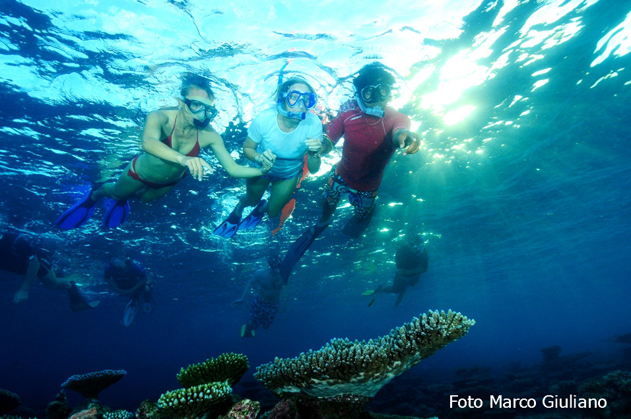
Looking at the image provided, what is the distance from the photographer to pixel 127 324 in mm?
15138

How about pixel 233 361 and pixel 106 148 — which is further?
pixel 106 148

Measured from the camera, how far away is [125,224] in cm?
1592

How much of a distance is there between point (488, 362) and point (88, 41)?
44618 millimetres

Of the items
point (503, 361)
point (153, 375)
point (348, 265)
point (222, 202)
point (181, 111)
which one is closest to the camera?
point (181, 111)

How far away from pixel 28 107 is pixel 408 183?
15.2 metres

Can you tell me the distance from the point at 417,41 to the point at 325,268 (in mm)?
23541

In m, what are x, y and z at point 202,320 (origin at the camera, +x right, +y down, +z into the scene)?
(-22.66, 22.30, 55.32)

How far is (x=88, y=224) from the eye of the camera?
1588 centimetres

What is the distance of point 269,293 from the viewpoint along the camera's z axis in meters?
15.2

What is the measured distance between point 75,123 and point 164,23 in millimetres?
5190

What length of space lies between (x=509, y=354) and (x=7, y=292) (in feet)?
242

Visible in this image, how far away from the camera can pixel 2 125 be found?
28.7 feet

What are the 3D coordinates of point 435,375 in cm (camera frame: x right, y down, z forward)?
(1023, 1418, 2372)

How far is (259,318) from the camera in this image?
48.2 ft

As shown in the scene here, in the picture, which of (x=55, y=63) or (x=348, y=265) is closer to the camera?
(x=55, y=63)

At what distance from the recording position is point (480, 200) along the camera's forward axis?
732 inches

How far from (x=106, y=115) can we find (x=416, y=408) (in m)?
14.6

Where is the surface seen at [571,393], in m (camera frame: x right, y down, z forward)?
(8.99, 6.49, 9.86)

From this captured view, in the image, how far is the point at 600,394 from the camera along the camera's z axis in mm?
7438

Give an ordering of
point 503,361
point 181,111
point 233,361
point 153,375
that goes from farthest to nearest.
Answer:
point 153,375
point 503,361
point 181,111
point 233,361

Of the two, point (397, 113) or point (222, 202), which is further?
point (222, 202)

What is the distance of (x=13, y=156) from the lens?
10087 millimetres
